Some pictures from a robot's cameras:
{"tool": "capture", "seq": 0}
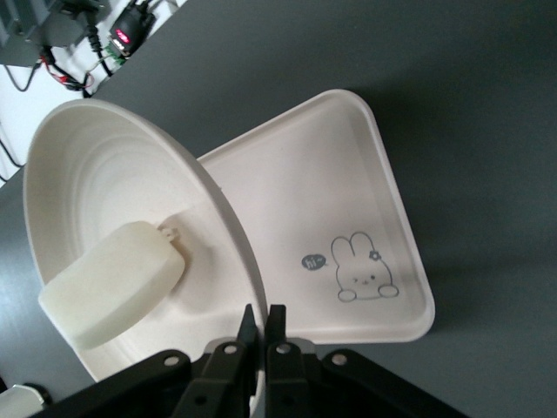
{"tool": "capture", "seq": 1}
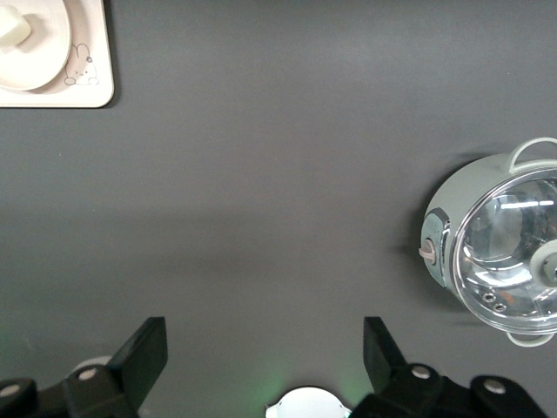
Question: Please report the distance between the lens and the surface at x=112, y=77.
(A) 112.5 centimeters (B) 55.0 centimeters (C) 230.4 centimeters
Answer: B

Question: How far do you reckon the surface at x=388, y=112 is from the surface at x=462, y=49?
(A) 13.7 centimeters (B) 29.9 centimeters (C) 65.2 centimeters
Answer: A

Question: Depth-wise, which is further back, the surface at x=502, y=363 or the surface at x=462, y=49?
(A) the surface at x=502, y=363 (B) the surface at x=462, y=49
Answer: A

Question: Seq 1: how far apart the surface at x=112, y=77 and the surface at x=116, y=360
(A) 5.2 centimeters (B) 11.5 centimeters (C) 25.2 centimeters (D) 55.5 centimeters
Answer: D

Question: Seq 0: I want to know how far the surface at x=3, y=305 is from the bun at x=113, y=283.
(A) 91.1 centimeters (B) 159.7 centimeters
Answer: A

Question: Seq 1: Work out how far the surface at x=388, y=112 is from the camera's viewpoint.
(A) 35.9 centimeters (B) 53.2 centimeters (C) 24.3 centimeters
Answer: B

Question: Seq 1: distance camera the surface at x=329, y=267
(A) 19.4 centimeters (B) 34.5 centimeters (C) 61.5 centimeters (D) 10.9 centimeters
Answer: C

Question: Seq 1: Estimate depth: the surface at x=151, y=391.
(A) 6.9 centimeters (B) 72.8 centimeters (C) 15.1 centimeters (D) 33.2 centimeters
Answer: B

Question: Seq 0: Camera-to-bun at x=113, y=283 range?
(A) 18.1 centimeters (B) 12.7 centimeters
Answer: A

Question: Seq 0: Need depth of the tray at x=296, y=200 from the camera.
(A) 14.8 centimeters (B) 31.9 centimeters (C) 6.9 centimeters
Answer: B

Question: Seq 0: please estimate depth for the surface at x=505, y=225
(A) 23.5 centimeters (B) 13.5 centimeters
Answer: A

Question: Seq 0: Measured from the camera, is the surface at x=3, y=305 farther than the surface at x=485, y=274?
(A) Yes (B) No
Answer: A

